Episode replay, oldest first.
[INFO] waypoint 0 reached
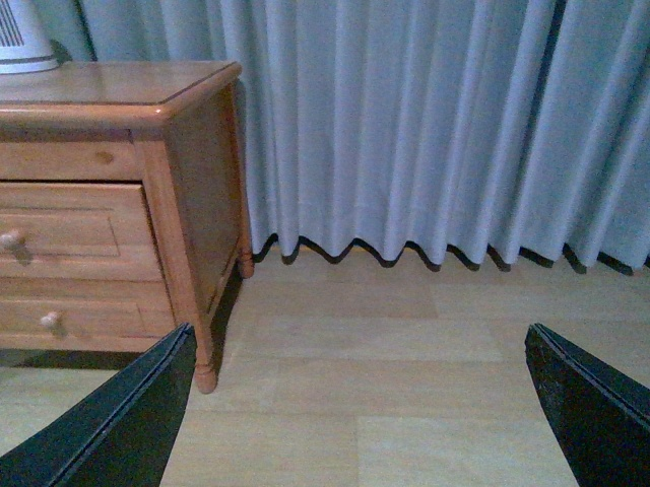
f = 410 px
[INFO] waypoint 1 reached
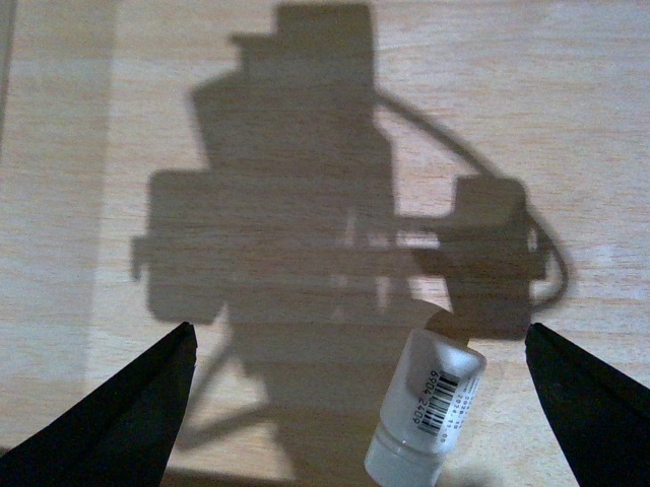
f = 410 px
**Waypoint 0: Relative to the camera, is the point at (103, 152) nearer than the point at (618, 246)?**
Yes.

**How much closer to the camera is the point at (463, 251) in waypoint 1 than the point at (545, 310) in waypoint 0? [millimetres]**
790 mm.

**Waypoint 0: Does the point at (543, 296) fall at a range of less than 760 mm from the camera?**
No.

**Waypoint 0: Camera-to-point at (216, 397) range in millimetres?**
Around 731 mm.

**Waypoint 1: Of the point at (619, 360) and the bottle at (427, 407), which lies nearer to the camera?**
The bottle at (427, 407).

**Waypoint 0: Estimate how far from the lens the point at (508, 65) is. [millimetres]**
Around 791 mm.

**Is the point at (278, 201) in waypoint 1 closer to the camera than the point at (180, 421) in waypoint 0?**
No.

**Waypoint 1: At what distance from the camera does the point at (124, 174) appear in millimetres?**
Around 166 mm.

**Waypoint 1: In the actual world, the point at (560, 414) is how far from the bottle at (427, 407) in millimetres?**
Around 38 mm.

